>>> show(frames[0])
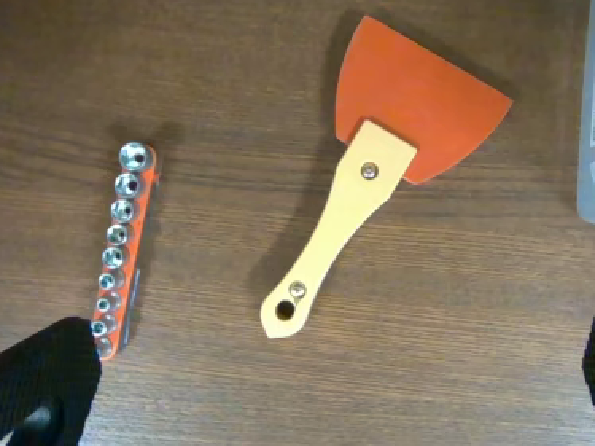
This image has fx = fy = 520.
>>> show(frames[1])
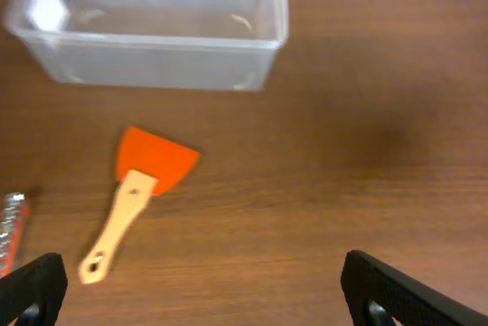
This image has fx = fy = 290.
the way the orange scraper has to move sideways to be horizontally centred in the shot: right.
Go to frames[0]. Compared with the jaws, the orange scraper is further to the right in the image.
